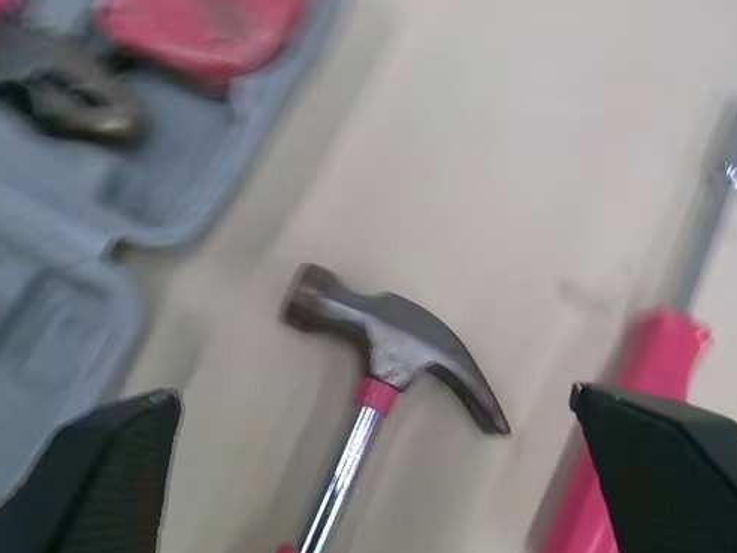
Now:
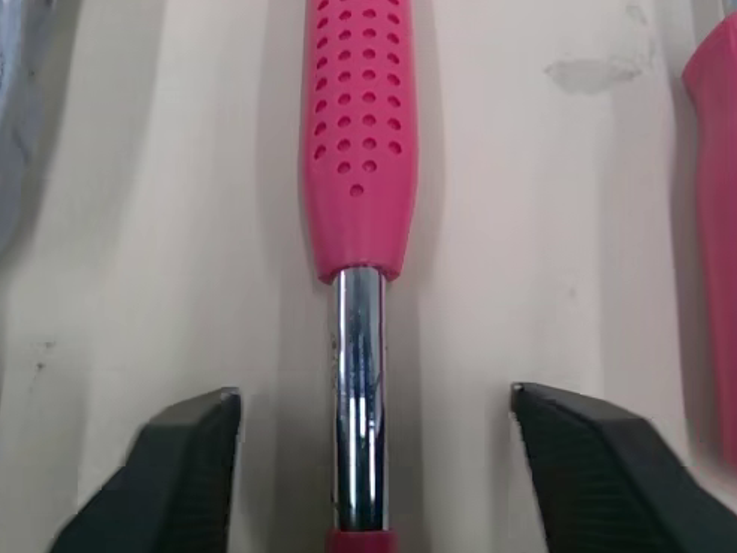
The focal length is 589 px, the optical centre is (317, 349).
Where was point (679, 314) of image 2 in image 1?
[553, 462]
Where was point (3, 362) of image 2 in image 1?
[160, 315]
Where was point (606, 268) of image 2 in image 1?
[525, 417]
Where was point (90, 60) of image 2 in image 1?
[282, 146]
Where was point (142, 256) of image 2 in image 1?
[264, 287]
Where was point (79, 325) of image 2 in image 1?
[212, 312]
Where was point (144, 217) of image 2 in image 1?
[274, 264]
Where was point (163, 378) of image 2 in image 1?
[247, 366]
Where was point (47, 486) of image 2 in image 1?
hidden
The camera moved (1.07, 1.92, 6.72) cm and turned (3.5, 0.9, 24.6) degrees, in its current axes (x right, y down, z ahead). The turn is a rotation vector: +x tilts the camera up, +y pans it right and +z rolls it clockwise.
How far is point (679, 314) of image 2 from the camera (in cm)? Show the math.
Same point in image 1: (553, 462)
Lens distortion: small
Without the rotation = (553, 462) rotated by (-3.5, -0.9, -24.6) degrees = (578, 390)
Shift in x = 578 - 679 = -101 px
Pixels from centre = 578 - 317 = 261 px
Depth = (focal length * move right - pixels from centre * move ahead) / shift = (589 * 1.07 - 261 * 6.72) / (-101) = (630.23 - 1753.92) / (-101) = -1123.69 / (-101) = 11.1 cm
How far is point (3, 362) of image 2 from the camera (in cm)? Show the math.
Same point in image 1: (160, 315)
Lens distortion: small
Without the rotation = (160, 315) rotated by (-3.5, -0.9, -24.6) degrees = (158, 421)
Shift in x = 158 - 3 = 155 px
Pixels from centre = 158 - 317 = -159 px
Depth = (focal length * move right - pixels from centre * move ahead) / shift = (589 * 1.07 - (-159) * 6.72) / 155 = (630.23 - (-1068.48)) / 155 = 1698.71 / 155 = 11.0 cm
